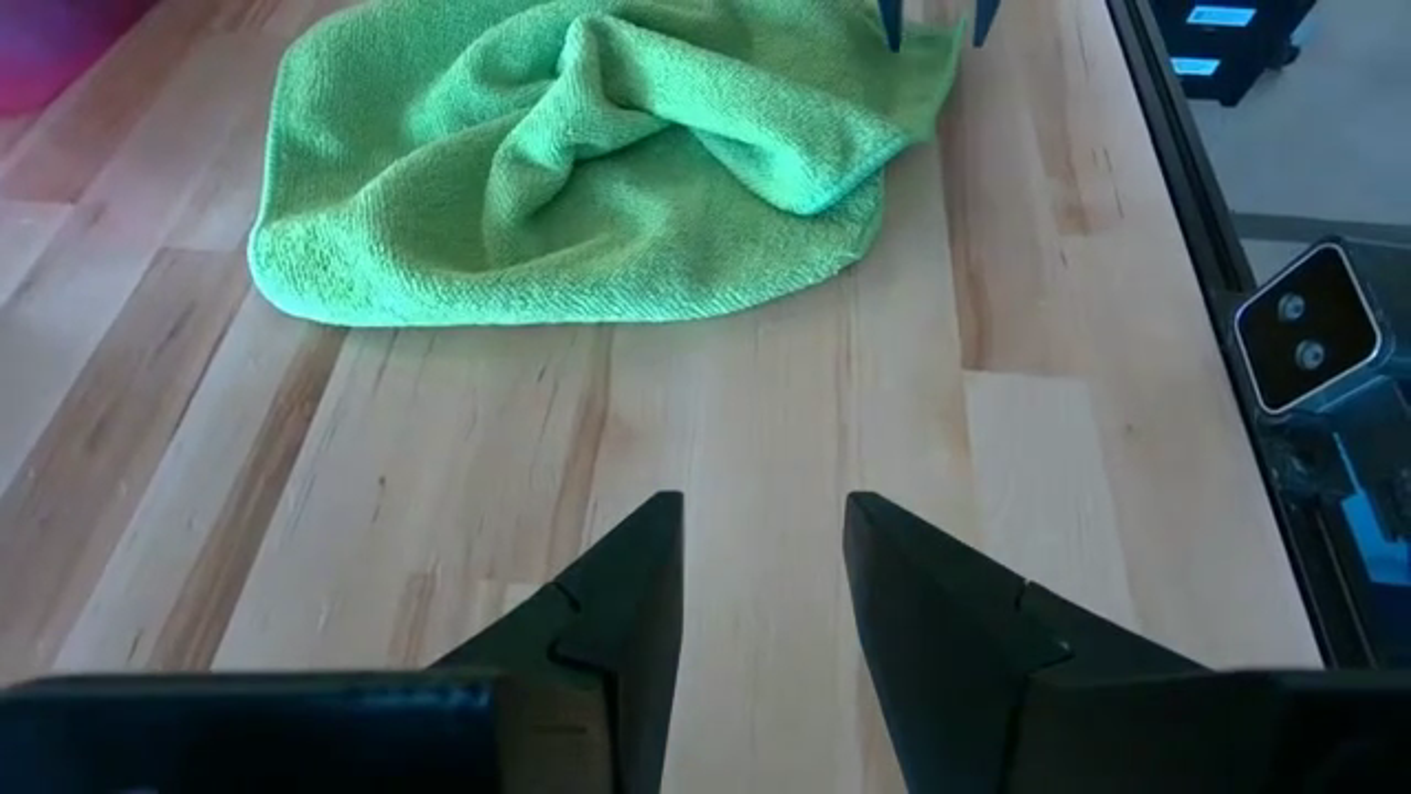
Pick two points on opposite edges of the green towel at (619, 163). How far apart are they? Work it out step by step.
Real size ≈ 24.1 cm
Opposite edges: (267, 163), (882, 163)
Size in pixels = 882 - 267 = 615 px
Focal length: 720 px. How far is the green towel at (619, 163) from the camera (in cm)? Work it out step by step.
Depth = focal length × real size / size in pixels = 720 × 24.1 / 615 = 28.2 cm
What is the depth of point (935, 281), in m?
0.269
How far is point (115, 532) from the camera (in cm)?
21.6
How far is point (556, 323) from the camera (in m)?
0.258
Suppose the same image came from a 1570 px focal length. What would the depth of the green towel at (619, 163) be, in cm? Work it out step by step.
Depth = focal length × real size / size in pixels = 1570 × 24.1 / 615 = 61.5 cm
